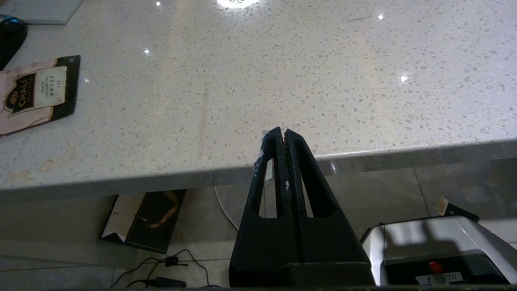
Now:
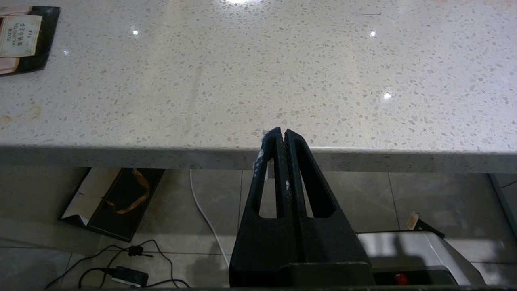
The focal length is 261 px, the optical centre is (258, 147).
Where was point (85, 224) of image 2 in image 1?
[123, 240]
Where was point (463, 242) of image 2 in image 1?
[501, 222]
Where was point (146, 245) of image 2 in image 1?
[181, 254]
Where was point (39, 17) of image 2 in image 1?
[64, 68]
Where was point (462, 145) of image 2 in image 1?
[460, 137]
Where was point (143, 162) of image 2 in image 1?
[167, 185]
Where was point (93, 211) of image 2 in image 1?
[129, 228]
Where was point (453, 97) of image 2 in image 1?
[448, 91]
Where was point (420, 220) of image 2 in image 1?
[450, 204]
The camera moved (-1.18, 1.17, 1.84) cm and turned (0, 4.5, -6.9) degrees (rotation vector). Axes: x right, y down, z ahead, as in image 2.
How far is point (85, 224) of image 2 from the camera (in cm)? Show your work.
Match in image 1: (123, 240)
Lens distortion: small
Corrected for the turn = (123, 240) rotated by (0, -4.5, 6.9) degrees = (85, 225)
Shift in y = 225 - 224 = 1 px, too small to triangulate
Depth: about 77.3 cm
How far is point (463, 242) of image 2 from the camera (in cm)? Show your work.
Match in image 1: (501, 222)
Lens distortion: small
Corrected for the turn = (501, 222) rotated by (0, -4.5, 6.9) degrees = (456, 243)
Shift in x = 456 - 463 = -7 px, too small to triangulate
Depth: about 94.6 cm
